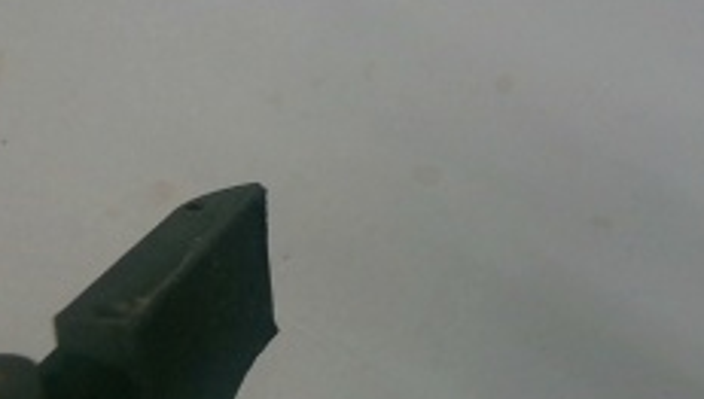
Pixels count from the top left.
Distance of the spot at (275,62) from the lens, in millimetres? about 242 mm
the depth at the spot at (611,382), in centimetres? about 18.4 cm
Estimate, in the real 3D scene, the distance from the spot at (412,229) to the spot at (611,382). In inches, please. about 3.0 in
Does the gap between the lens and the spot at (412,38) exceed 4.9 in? yes
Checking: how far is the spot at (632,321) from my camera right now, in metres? about 0.188 m
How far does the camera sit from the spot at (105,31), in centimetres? about 25.9 cm
